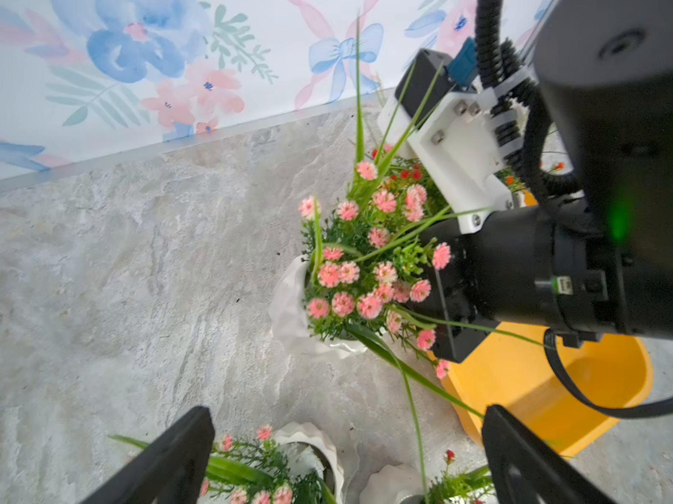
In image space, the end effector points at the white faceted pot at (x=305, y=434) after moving down.
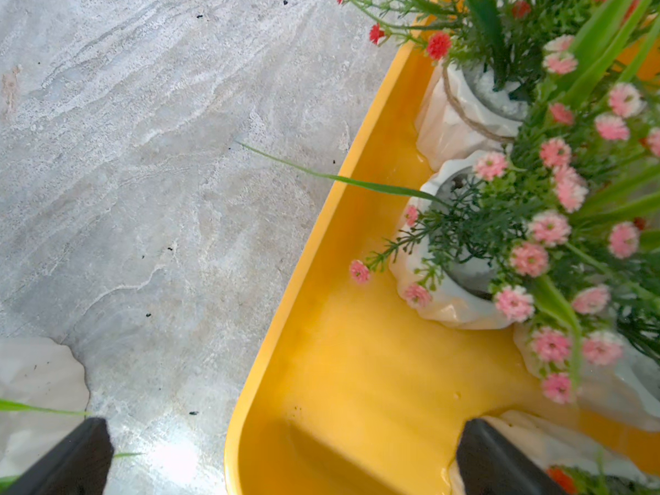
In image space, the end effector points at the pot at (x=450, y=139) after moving up.
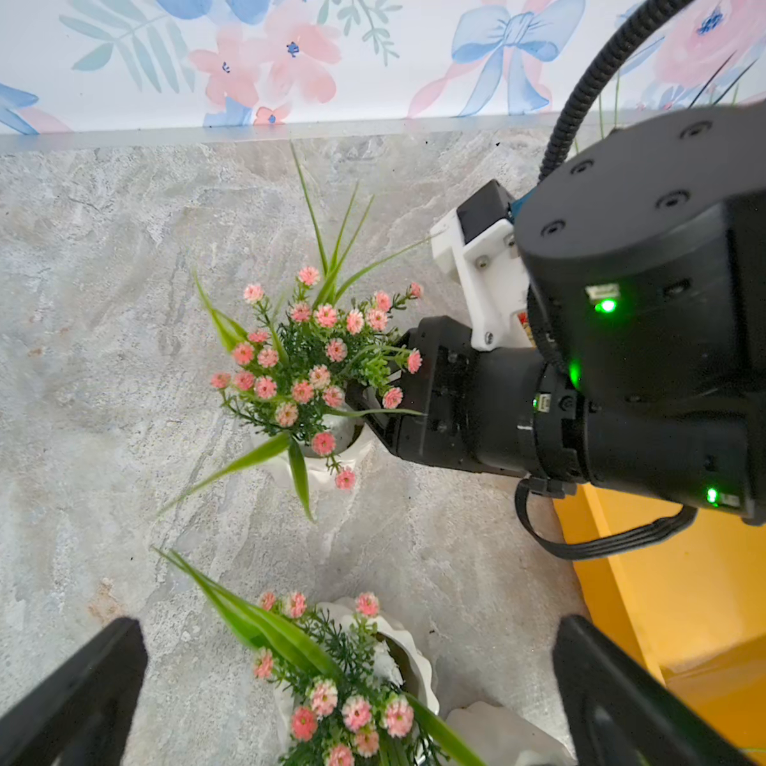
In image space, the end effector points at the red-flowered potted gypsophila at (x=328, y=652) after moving down.
